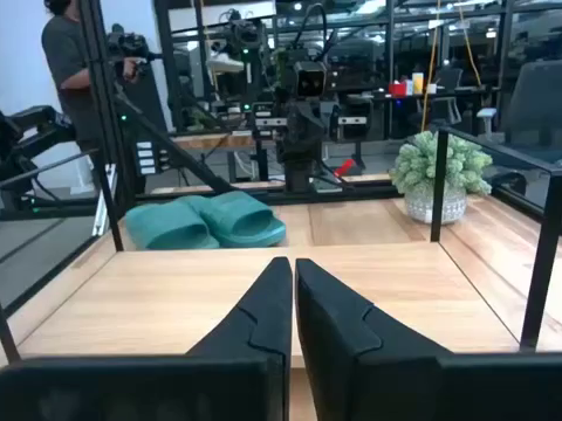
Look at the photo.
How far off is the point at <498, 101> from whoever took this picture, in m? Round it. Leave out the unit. 4.25
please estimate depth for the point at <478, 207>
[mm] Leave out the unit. 684
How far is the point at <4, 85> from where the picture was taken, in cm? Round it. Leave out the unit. 348
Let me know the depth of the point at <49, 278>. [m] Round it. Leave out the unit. 0.52
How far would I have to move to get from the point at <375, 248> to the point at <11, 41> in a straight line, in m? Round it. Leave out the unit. 4.19
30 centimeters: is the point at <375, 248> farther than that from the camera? yes
